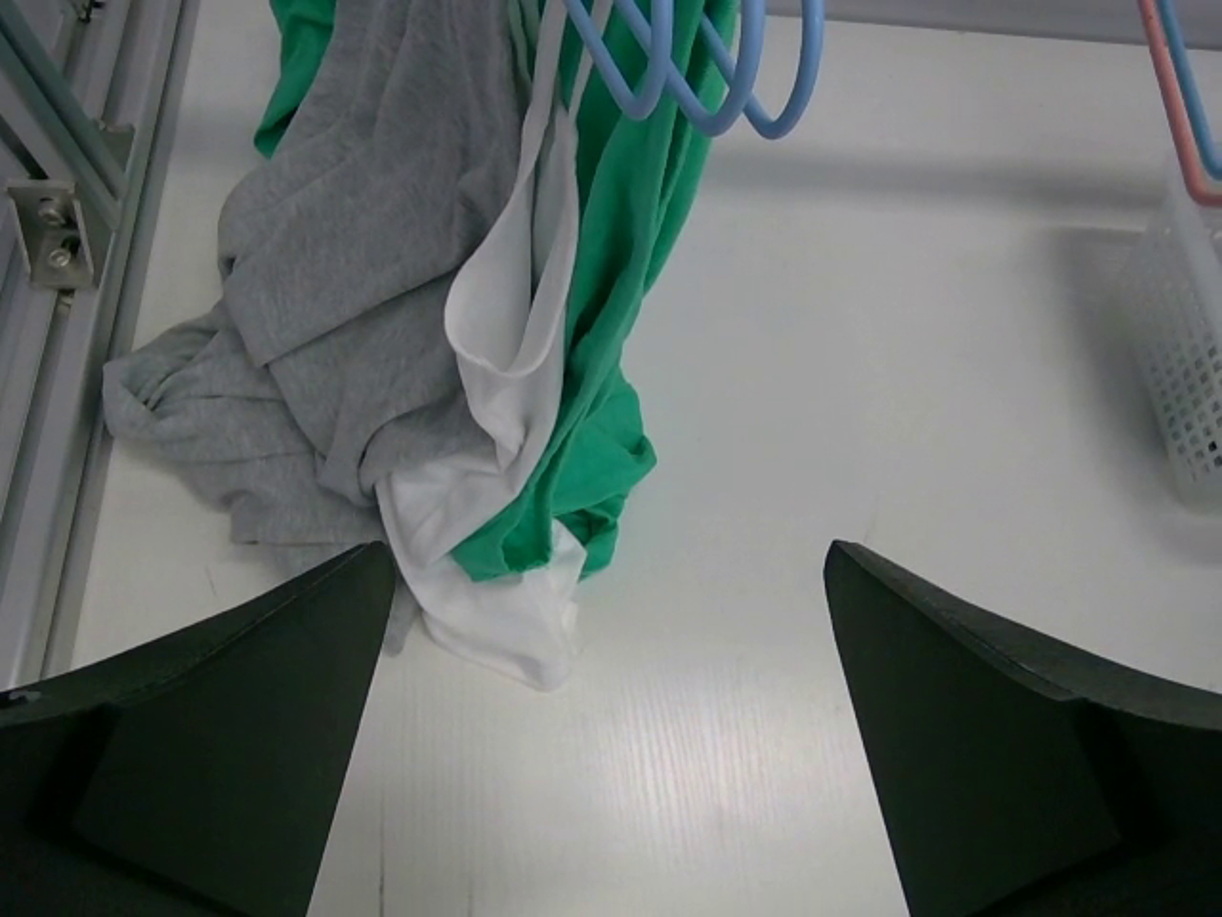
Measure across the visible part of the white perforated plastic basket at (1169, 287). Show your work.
Physical span ~ 18.3 cm
Edges: (1169, 178), (1169, 455)
Span in the image = 455 - 178 = 277 px
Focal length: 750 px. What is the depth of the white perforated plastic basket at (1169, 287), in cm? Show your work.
Distance from the camera = focal length * physical span / span in the image = 750 * 18.3 / 277 = 49.5 cm
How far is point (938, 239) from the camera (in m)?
0.568
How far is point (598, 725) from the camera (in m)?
0.397
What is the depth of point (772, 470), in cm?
47.0
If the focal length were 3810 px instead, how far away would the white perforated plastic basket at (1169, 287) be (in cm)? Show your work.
Distance from the camera = focal length * physical span / span in the image = 3810 * 18.3 / 277 = 251.7 cm
